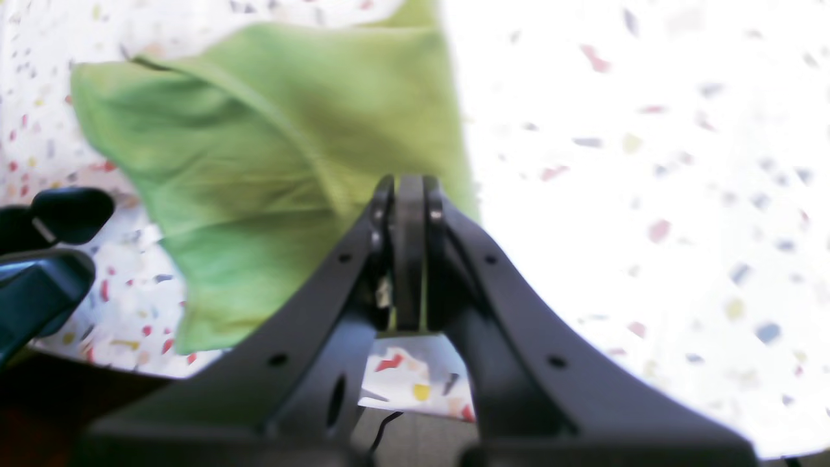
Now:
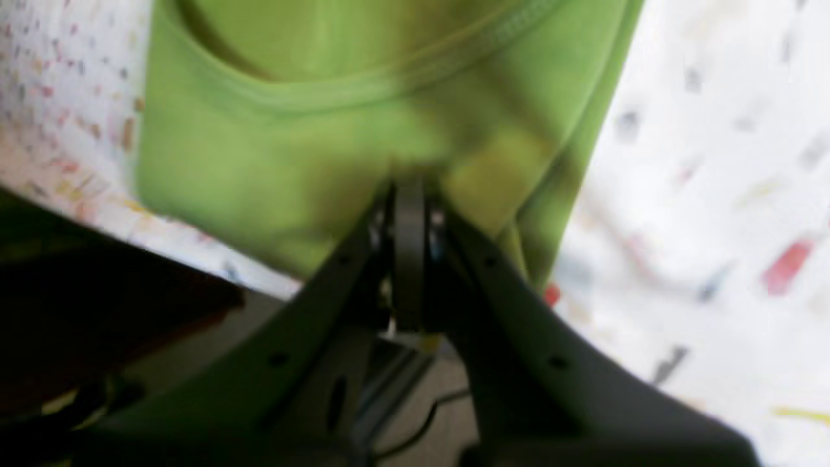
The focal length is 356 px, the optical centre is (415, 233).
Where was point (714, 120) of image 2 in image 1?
hidden
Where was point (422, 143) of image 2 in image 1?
hidden
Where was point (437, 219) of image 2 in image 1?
on the gripper
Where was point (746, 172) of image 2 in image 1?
hidden
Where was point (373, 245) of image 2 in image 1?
on the gripper
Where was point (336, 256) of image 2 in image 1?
on the gripper
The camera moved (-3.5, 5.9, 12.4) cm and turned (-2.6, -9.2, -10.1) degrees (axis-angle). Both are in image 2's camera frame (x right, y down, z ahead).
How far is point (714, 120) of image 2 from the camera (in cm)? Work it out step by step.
Match in image 1: hidden, so can't triangulate
Depth: about 10.0 cm
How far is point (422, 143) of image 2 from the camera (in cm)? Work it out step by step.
Match in image 1: hidden, so can't triangulate
Depth: about 12.6 cm
